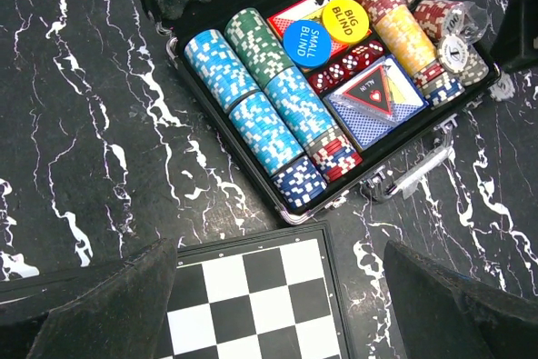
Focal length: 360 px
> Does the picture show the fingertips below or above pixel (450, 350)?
above
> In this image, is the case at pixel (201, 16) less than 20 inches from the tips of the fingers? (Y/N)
Y
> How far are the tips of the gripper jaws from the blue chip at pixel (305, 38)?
10.7 inches
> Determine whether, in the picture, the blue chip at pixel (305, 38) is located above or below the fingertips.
above
